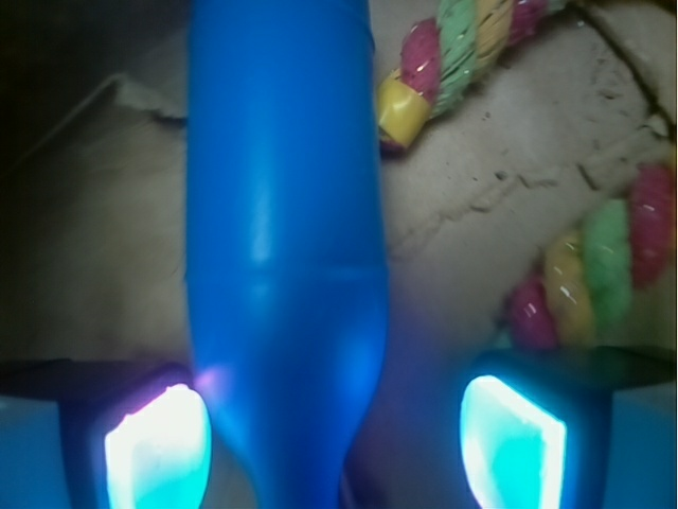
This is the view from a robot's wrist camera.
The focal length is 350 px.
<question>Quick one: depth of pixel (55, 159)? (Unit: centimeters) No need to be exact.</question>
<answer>It's roughly 9 cm from the lens.</answer>
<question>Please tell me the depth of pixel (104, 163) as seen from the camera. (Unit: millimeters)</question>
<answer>Estimated at 93 mm.</answer>
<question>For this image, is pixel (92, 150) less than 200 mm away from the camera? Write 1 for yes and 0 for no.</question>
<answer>1</answer>
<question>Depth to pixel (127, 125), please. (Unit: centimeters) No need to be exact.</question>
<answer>9 cm from the camera.</answer>
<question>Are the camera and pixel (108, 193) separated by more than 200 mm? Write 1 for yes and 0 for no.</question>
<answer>0</answer>
